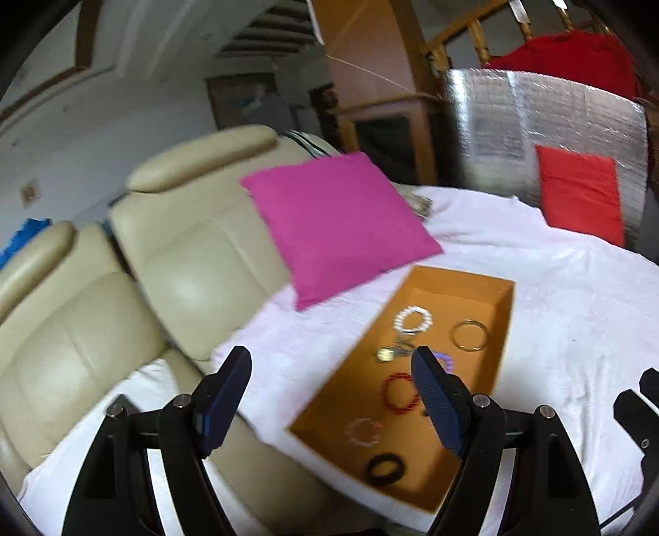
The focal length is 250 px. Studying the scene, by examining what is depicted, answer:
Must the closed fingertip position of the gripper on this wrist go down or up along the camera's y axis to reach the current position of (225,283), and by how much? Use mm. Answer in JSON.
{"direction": "up", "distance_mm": 32}

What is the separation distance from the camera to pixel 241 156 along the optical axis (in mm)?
694

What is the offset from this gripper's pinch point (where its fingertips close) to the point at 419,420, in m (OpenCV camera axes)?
(0.116, 0.142, 0.144)

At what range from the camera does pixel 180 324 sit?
1.630ft

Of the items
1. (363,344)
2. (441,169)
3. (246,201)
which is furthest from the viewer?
(441,169)

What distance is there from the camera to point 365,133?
0.976m

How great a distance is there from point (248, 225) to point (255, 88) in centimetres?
466.2

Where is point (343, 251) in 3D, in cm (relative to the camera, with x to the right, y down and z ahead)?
(3.1, -6.6, 53.4)

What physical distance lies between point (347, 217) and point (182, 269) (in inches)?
15.59

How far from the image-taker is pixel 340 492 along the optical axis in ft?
0.968

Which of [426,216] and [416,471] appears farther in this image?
[426,216]

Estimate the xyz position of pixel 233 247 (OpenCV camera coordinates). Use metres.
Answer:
(-0.223, -0.082, 0.559)

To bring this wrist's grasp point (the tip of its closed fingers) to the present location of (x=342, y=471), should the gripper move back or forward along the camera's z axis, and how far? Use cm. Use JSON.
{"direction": "forward", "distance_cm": 10.2}

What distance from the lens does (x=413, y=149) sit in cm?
89.4

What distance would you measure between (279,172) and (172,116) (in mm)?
4012

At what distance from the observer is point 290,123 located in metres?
3.739

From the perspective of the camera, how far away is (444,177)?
38.68 inches

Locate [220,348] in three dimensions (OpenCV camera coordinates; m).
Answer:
(-0.238, 0.143, 0.504)

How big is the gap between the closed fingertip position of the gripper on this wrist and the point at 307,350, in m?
0.324

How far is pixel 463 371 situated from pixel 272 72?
5.725m

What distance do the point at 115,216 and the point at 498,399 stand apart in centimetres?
93.7

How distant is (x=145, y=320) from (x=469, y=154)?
136.8cm

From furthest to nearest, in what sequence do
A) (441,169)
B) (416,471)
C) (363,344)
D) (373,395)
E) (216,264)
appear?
(441,169), (216,264), (363,344), (373,395), (416,471)

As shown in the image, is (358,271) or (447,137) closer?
(358,271)

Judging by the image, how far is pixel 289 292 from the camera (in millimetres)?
584

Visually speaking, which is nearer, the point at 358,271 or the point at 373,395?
the point at 373,395

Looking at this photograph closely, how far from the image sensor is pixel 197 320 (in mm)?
503
